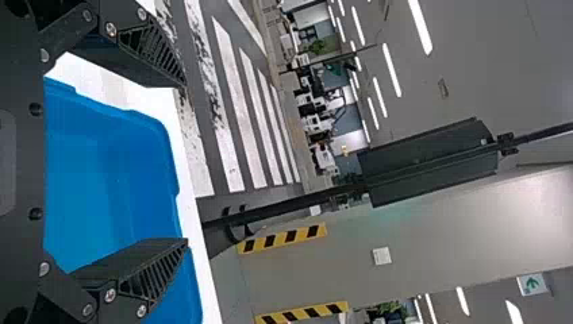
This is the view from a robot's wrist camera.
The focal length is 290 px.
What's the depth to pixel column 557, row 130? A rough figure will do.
1.4 meters
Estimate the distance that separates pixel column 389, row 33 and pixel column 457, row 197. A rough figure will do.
4.6 meters
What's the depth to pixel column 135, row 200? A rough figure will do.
0.4 meters
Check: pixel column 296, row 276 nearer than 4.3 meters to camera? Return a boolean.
true
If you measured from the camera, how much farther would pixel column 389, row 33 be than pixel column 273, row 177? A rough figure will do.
1.3 meters
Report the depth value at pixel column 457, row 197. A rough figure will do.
2.2 meters
